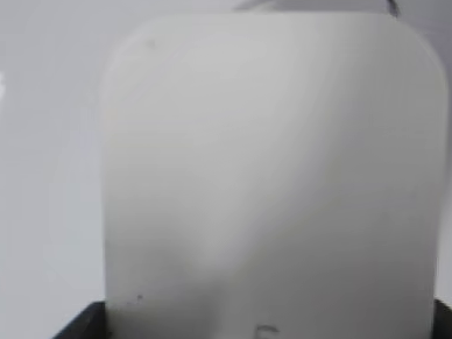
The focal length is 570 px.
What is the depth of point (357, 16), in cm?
10.0
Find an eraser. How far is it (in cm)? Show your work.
Pixel: (267, 214)
Endpoints: (105, 263), (435, 263)
Apparent span = 435 - 105 = 330 px
Physical span ≈ 6.1 cm
Distance = focal length × physical span / apparent span = 570 × 6.1 / 330 = 10.5 cm
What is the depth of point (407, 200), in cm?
10.3
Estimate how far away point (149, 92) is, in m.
0.103
